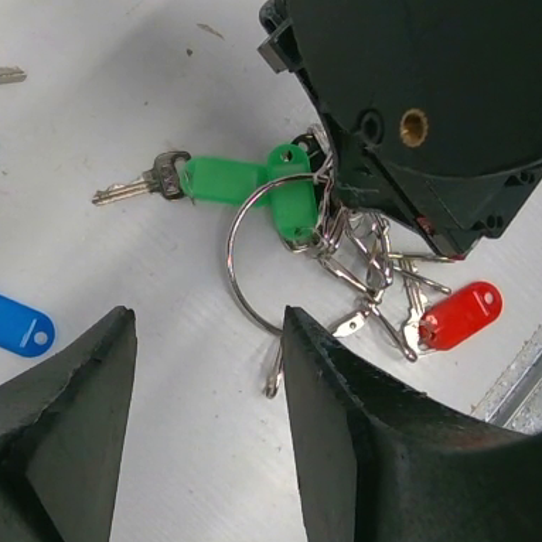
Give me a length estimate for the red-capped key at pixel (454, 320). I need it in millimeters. 49
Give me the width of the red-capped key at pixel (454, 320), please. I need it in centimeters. 2.1
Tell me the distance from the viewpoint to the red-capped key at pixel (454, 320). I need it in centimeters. 28.1
